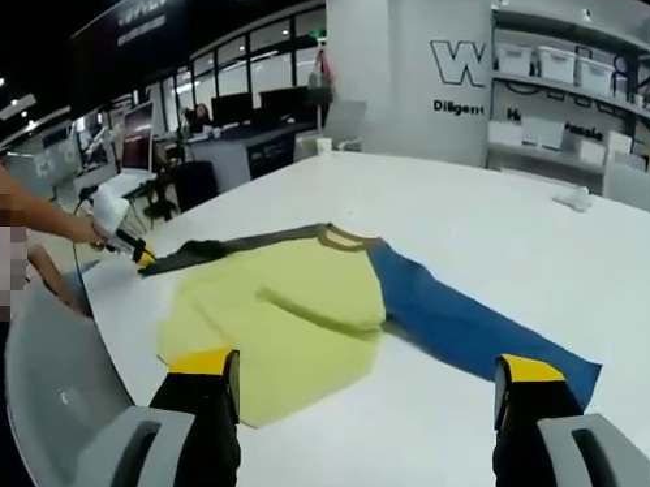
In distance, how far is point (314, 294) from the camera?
1.315 ft

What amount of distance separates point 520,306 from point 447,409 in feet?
0.69

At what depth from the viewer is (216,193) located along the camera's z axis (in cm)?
266.4

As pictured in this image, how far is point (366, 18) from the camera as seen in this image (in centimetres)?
197.9

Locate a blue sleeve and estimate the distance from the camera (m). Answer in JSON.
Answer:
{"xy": [474, 328], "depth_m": 0.313}

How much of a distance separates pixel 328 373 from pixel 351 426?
72 mm

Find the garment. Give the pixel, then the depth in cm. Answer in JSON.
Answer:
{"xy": [285, 307], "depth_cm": 39.0}

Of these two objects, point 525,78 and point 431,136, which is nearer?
point 525,78

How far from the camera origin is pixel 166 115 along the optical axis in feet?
16.80

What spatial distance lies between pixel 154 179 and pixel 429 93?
2.50m

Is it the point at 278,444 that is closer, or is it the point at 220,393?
the point at 220,393

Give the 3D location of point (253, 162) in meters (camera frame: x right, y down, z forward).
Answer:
(-0.653, -0.715, 2.339)

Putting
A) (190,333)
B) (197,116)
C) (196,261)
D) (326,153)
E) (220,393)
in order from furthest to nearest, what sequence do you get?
(197,116) → (326,153) → (196,261) → (190,333) → (220,393)

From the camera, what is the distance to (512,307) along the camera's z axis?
33.3 centimetres

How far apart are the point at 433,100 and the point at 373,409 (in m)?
2.73

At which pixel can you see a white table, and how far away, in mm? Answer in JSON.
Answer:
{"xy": [538, 283], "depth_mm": 364}

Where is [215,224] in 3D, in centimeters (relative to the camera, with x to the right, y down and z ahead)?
(-28.7, -4.6, 68.2)

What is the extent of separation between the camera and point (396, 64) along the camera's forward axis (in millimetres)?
2238

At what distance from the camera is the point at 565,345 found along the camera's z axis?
24.7cm

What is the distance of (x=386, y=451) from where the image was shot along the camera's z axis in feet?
0.67
